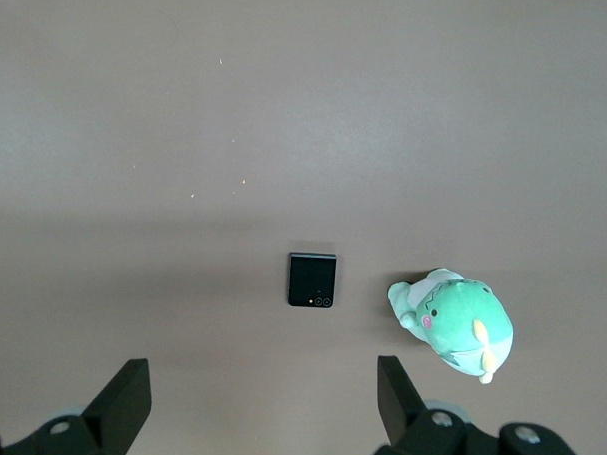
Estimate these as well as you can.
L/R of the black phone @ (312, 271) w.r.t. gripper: Right
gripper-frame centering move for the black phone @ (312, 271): Right 5.0cm, down 6.4cm
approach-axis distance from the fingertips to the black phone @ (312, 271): 42.9cm
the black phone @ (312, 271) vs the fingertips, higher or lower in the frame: Higher
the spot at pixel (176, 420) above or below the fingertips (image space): Below
